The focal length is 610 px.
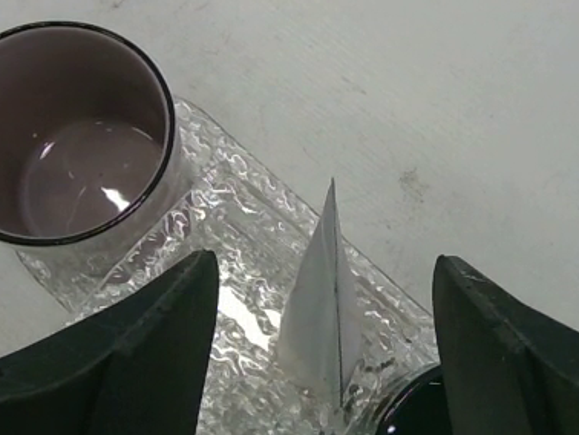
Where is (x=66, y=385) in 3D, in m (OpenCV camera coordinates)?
(-0.026, 0.019, 0.073)

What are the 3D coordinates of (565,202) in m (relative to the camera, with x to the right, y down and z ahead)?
(0.154, -0.008, 0.325)

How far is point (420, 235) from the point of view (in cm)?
31.7

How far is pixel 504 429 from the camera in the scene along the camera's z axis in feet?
0.297

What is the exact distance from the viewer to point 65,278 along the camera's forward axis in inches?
11.83

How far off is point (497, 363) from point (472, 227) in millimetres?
235

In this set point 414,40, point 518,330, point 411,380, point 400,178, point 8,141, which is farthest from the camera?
point 414,40

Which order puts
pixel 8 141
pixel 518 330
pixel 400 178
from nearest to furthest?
pixel 518 330
pixel 8 141
pixel 400 178

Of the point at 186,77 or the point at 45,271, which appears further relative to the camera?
the point at 186,77

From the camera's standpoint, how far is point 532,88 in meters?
0.342

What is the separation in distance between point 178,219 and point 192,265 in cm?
17.8

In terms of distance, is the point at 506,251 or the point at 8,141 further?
the point at 506,251

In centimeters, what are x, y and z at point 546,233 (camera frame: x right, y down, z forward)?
(14.0, 0.9, 32.0)

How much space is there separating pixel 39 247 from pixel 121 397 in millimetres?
144

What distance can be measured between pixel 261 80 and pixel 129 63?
0.104 m

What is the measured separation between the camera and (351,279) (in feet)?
0.999

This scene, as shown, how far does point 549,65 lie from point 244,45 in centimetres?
18.1

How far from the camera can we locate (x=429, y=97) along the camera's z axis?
0.337 metres

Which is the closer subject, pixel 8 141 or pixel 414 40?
pixel 8 141

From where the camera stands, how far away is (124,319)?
0.102m

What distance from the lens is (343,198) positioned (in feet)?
1.048

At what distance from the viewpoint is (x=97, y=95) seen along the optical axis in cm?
28.4

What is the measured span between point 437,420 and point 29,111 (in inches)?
8.52
